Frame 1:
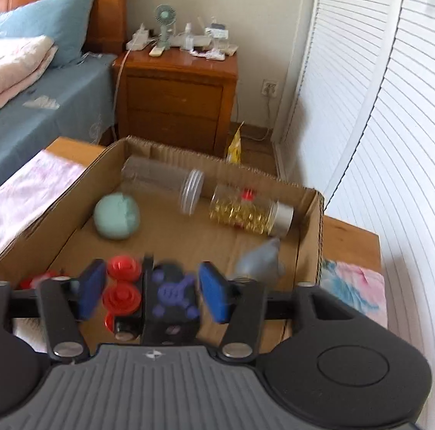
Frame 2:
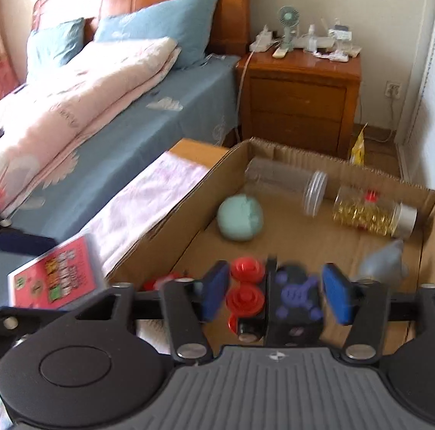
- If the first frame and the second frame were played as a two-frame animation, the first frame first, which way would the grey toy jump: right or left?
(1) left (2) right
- (2)
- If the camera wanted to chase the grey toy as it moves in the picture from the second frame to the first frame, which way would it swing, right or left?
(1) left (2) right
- (1)
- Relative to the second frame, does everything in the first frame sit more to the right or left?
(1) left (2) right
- (1)
